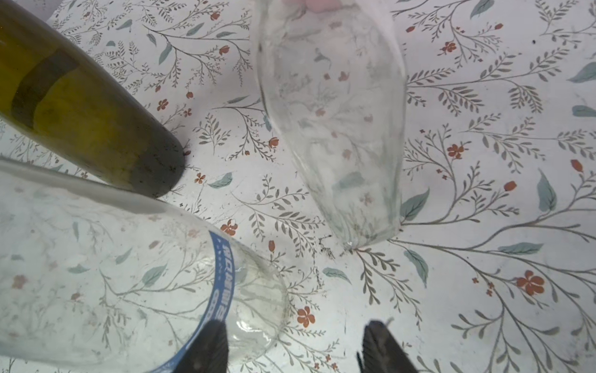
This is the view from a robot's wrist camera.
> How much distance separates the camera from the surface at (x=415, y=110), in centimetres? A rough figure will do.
31
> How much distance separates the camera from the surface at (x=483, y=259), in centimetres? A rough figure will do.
25
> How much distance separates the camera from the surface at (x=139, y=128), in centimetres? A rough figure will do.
30
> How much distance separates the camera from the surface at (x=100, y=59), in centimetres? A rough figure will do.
49
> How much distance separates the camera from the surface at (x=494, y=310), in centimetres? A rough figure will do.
23
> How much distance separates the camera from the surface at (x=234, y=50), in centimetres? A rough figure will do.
41
